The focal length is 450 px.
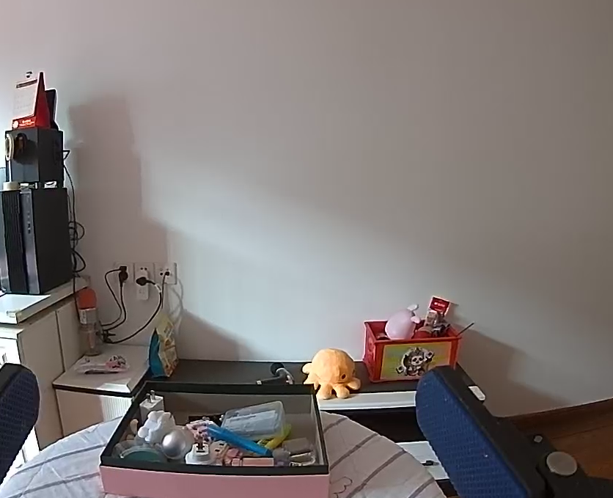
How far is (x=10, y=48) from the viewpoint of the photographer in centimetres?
151.7

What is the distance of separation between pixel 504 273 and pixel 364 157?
746 mm

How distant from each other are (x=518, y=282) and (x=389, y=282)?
571 mm

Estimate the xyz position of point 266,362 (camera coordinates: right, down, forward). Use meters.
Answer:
(-0.145, 0.434, 1.689)

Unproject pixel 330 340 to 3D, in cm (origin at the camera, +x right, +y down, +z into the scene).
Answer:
(9.7, 35.1, 172.4)

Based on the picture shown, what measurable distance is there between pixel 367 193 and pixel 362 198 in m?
0.027

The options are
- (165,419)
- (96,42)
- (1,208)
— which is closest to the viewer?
(165,419)

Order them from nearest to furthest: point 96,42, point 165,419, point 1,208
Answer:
1. point 165,419
2. point 1,208
3. point 96,42

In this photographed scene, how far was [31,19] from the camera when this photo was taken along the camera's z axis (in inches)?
59.39

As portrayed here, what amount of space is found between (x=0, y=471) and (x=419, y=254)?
170.0cm

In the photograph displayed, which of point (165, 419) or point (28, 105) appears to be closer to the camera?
point (165, 419)

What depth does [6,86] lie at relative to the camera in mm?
1536

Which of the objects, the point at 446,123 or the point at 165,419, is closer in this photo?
the point at 165,419

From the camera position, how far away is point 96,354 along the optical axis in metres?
1.548

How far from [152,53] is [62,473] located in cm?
154.7

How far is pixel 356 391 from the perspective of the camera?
1.460m

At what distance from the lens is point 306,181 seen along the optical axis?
165.5 cm

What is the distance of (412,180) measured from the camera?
167.4 centimetres

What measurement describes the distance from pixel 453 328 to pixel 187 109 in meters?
1.342

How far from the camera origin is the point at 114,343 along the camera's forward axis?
1.638 metres

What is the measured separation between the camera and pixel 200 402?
2.272 feet

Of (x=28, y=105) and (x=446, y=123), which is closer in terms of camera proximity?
(x=28, y=105)

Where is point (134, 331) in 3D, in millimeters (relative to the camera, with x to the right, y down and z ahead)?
(-664, 330, 1658)
